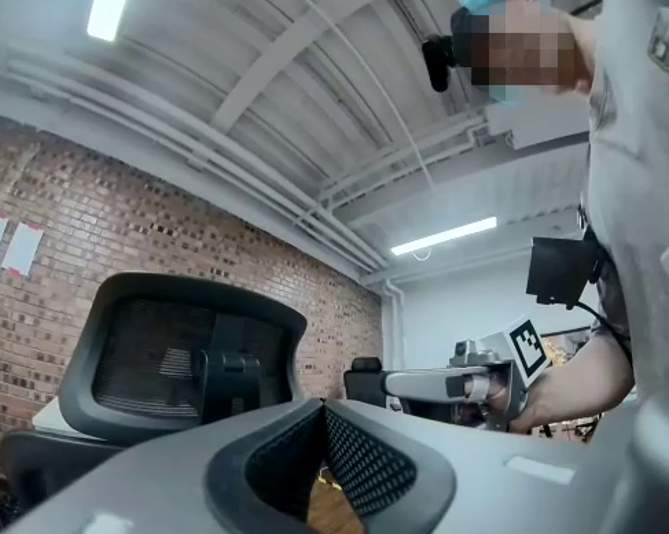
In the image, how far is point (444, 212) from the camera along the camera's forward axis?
2.639 meters

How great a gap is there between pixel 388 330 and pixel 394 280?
953 mm

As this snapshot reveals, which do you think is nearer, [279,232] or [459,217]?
[279,232]

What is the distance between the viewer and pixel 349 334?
286.3 centimetres

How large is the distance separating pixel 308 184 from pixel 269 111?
0.886 meters

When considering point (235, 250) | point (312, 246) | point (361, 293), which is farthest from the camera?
point (361, 293)

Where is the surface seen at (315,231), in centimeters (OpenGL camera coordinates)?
(-22.7, 43.0, -247.1)

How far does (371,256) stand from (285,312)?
2712 mm

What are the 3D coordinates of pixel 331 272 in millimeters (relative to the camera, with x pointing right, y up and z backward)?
(-38, -76, -2913)

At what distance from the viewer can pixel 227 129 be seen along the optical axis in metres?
1.400

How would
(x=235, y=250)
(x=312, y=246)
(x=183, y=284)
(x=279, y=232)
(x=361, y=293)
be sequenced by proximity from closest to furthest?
(x=183, y=284) → (x=235, y=250) → (x=279, y=232) → (x=312, y=246) → (x=361, y=293)

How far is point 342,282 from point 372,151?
5.876 ft

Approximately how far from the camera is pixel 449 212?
262.4cm

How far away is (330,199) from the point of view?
2.352m

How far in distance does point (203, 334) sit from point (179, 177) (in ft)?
6.430

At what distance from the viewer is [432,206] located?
101.47 inches

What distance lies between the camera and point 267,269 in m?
2.031

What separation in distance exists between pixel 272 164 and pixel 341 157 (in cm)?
70.1

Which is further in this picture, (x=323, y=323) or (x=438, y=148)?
(x=323, y=323)

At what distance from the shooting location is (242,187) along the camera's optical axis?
5.787ft

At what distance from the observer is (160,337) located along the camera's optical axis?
6.99 inches

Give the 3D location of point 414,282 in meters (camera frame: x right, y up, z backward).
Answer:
(1.358, -0.237, -3.420)

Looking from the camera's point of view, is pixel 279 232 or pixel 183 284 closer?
pixel 183 284
